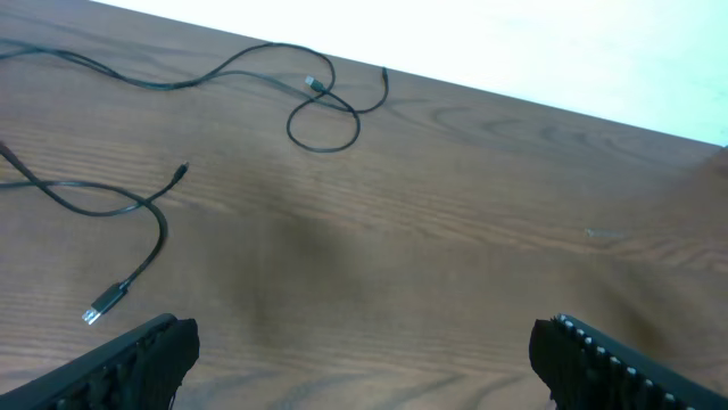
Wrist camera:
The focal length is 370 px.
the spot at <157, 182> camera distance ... 45.4 cm
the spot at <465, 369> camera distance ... 44.0 cm
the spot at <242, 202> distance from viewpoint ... 47.2 cm
